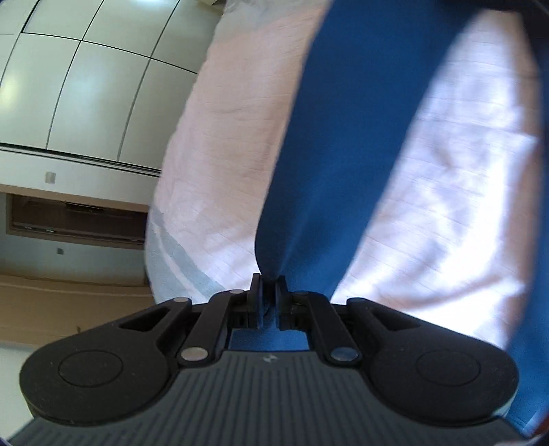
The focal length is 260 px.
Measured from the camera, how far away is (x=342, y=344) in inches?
2.49

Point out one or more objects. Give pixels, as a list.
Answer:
- pale pink cover (223, 137)
- blue garment (347, 137)
- tiled floor (69, 85)

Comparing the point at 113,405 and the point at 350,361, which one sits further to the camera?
the point at 350,361

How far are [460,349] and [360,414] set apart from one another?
37 millimetres

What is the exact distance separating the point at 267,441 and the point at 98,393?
4.0 centimetres

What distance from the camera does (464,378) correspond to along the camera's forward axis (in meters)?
0.041

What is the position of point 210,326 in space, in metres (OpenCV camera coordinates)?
(-0.020, 0.033, 0.076)

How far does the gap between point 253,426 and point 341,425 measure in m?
0.018

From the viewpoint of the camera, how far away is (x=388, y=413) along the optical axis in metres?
0.039

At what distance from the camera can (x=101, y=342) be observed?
5.5 cm

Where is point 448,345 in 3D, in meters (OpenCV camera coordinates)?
(0.050, 0.035, 0.053)

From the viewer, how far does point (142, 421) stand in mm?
35

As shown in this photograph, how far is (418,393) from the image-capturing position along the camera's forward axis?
0.043 metres

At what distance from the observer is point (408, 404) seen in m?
0.040

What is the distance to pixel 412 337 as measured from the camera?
0.060 metres
